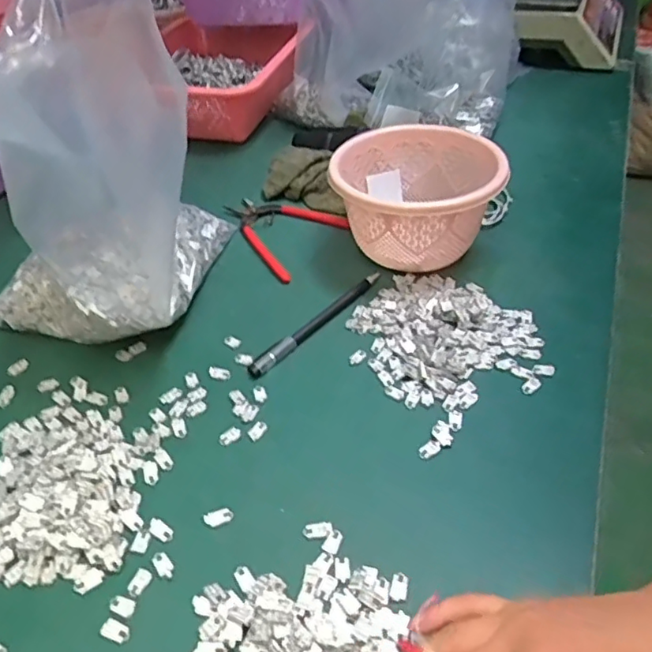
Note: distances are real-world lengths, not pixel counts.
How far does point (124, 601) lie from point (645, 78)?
7.656 ft

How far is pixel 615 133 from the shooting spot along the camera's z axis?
27.71 inches

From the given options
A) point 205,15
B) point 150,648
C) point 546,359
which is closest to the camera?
point 150,648

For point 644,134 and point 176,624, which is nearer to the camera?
point 176,624

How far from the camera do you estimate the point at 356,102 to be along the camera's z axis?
2.475ft

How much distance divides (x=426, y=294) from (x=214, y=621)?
29.8 cm

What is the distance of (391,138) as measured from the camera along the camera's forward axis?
54.6 cm

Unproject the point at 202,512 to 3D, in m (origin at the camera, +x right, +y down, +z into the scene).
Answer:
(-0.076, 0.115, 0.350)

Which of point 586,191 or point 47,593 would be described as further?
point 586,191

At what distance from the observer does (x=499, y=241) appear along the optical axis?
0.550m

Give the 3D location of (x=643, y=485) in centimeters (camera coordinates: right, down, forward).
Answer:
(66.4, 33.4, 118.2)

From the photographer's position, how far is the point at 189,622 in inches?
11.82

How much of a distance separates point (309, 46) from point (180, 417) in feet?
1.691

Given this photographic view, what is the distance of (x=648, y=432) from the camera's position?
1241mm

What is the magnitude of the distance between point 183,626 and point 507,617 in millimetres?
165

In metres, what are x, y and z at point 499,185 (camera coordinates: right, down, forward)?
(0.139, -0.113, 0.453)

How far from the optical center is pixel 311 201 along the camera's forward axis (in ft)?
2.047

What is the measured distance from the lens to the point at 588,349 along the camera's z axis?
1.432 feet

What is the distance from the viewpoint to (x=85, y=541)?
332 millimetres

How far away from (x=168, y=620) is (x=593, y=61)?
930 mm

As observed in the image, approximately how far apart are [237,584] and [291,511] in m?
0.053

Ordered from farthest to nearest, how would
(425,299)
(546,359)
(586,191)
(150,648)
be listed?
(586,191)
(425,299)
(546,359)
(150,648)

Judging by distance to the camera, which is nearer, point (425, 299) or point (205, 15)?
point (425, 299)
